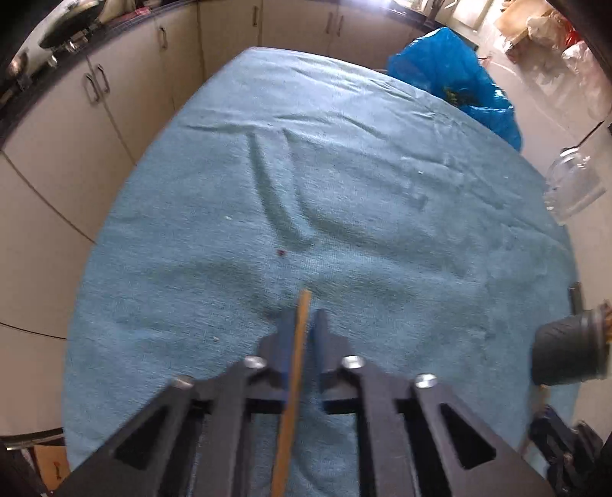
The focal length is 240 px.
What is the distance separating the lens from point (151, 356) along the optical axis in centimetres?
10.5

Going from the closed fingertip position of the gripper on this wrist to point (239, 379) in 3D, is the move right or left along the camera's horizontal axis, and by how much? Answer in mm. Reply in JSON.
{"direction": "left", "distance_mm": 22}

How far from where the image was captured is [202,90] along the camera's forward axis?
0.643 ft

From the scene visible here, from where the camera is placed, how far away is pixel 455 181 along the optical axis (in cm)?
19.8

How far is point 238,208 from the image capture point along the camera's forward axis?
0.485 ft

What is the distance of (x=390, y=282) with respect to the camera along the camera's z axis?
145mm

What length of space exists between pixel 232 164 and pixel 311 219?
0.243 feet

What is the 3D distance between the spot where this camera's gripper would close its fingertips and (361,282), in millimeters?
42

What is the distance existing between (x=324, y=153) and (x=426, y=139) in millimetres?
138

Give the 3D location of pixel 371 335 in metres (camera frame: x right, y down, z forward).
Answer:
(0.040, 0.047, 0.130)

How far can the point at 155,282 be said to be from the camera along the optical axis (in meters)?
0.121

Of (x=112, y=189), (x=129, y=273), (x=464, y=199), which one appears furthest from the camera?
(x=112, y=189)

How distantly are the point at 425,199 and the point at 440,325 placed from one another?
0.345ft

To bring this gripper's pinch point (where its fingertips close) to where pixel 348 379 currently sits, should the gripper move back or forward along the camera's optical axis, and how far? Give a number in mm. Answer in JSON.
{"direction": "back", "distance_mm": 56}

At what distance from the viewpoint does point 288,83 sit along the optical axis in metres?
0.218

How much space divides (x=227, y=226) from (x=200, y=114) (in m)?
0.132

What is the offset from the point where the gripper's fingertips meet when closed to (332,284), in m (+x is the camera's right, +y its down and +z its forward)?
(0.018, -0.018, 0.008)

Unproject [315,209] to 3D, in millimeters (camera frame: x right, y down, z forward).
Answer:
(8, -31, 156)

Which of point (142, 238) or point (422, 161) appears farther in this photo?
point (422, 161)

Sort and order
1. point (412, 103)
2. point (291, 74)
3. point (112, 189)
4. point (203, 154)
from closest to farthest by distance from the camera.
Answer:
point (203, 154) < point (291, 74) < point (412, 103) < point (112, 189)

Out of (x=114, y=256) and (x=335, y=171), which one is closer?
(x=114, y=256)

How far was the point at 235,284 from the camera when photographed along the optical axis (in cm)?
12.9

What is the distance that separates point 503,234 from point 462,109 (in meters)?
0.347

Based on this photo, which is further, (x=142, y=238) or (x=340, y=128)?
(x=340, y=128)

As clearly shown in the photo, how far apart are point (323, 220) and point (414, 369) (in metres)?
0.116

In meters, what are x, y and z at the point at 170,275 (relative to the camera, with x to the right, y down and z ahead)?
(-0.079, 0.012, 0.124)

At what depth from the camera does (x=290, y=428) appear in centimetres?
10.0
